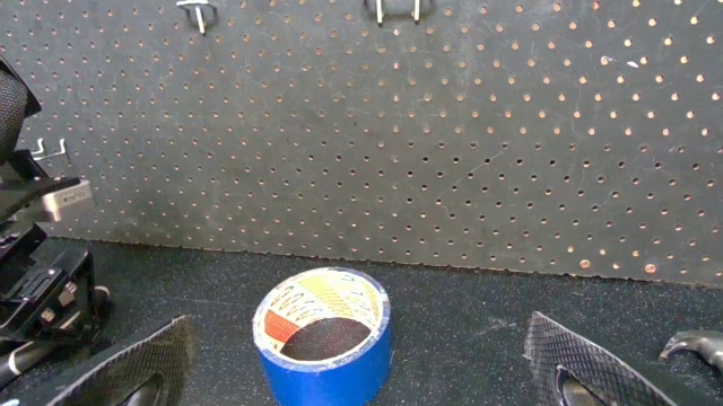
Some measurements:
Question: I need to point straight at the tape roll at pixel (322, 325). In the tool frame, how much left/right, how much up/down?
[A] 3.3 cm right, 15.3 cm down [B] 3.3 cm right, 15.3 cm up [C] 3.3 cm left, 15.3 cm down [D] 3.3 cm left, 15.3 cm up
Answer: C

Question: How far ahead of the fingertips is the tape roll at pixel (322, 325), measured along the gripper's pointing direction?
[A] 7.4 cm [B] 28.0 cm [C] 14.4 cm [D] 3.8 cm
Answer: C

